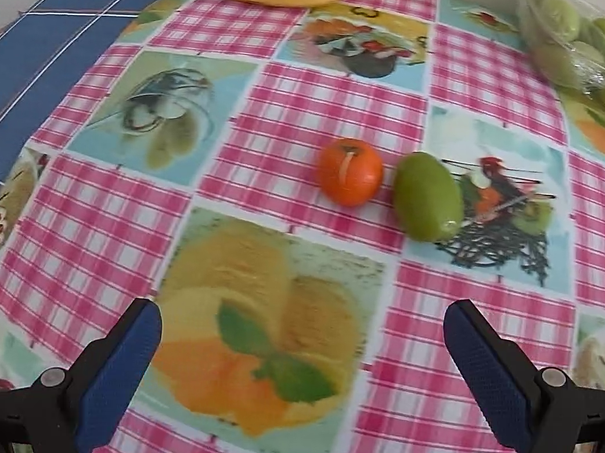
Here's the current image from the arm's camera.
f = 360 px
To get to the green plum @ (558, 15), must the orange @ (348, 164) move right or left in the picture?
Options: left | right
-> right
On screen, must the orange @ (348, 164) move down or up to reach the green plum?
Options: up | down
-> up
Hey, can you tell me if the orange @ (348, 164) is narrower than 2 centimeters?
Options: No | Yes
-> No
